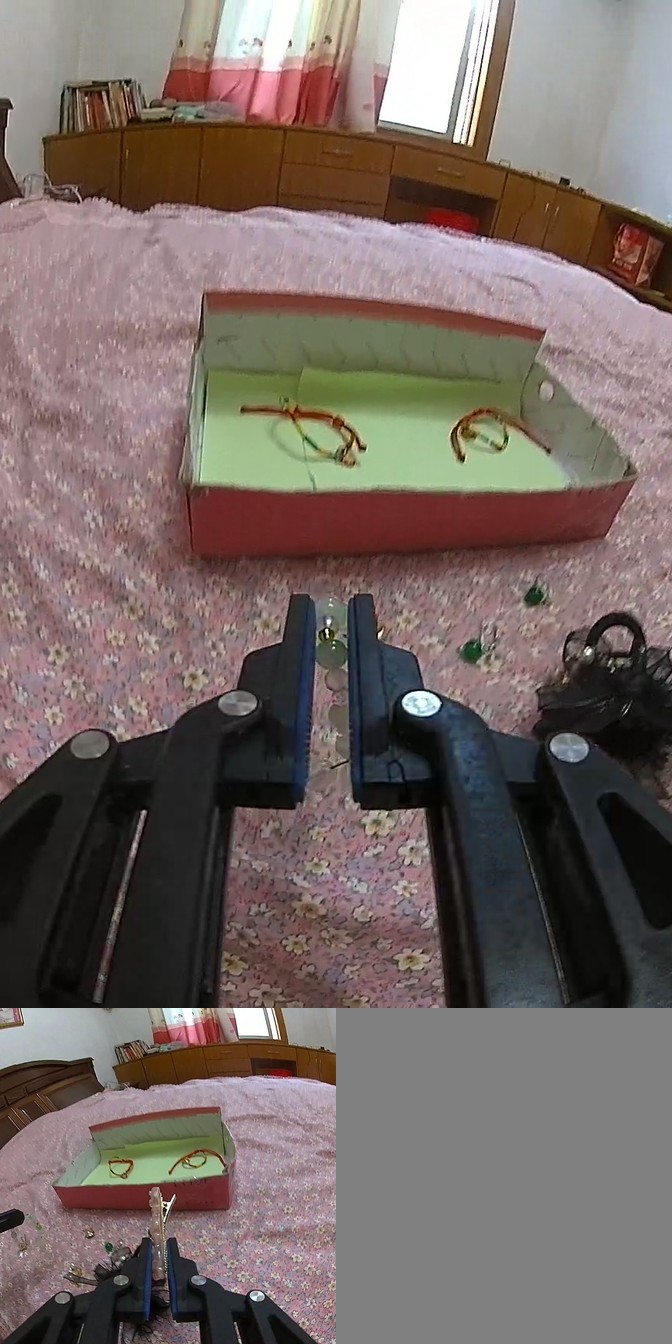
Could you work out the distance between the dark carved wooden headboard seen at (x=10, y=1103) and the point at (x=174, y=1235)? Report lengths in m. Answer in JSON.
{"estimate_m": 1.385}
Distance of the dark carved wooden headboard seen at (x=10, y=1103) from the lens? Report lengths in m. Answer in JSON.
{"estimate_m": 0.897}
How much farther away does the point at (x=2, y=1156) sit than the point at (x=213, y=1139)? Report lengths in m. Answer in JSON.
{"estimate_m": 0.246}
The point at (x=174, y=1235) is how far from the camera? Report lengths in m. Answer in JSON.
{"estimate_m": 0.211}
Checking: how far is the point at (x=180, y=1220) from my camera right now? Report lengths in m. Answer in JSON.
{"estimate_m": 0.228}
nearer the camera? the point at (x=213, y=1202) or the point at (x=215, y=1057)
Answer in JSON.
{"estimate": "point at (x=213, y=1202)"}
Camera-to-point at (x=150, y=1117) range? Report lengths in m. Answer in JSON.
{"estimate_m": 0.343}
